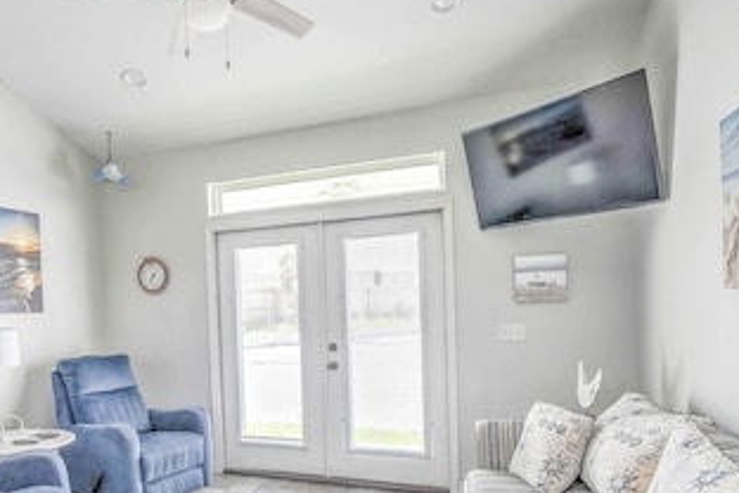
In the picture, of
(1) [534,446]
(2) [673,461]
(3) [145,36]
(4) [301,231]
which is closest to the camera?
(2) [673,461]

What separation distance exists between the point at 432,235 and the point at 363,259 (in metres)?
0.50

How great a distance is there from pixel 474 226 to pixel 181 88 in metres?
2.17

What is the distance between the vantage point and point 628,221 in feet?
12.2

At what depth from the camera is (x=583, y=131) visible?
3.16 meters

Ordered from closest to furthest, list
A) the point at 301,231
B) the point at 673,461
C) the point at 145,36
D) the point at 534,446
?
the point at 673,461, the point at 534,446, the point at 145,36, the point at 301,231

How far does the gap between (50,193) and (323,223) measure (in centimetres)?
210

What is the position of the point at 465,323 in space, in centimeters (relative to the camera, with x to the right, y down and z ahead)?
(58, 55, 382)

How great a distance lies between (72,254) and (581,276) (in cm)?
368

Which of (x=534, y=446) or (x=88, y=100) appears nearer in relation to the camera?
(x=534, y=446)

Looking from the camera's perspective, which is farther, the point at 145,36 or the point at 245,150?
the point at 245,150

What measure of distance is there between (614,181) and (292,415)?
2.58 metres

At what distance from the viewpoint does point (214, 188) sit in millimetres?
4294

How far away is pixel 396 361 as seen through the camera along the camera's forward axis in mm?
3911

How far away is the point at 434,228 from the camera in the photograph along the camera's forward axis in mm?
3937

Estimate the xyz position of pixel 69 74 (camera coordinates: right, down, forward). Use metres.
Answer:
(-2.00, -1.12, 3.43)

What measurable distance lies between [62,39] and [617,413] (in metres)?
3.62

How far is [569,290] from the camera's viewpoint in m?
3.73

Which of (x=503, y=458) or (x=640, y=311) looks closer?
(x=503, y=458)

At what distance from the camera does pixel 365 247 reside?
4017 millimetres

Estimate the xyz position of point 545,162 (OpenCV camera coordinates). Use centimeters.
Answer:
(90, -42, 337)

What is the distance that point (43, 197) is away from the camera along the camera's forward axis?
12.4ft

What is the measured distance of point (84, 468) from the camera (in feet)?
10.1
